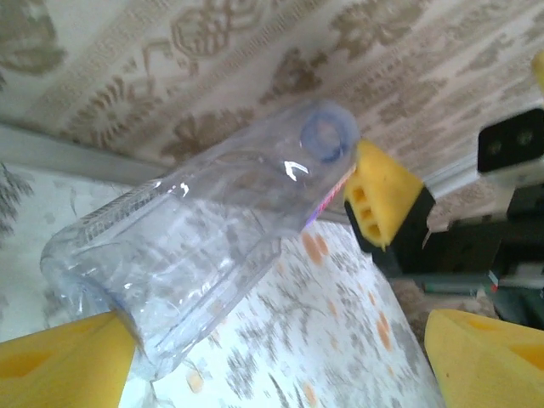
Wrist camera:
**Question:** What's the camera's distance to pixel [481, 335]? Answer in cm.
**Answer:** 7 cm from the camera.

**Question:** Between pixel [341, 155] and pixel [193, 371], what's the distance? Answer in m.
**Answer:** Around 0.14 m, point to point.

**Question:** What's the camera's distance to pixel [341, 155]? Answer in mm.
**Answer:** Pixel [341, 155] sits about 195 mm away.

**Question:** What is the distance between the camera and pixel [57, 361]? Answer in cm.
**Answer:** 6 cm from the camera.

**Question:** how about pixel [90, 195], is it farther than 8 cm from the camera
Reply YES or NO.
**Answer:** YES.

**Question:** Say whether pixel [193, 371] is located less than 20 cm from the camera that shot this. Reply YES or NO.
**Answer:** YES.

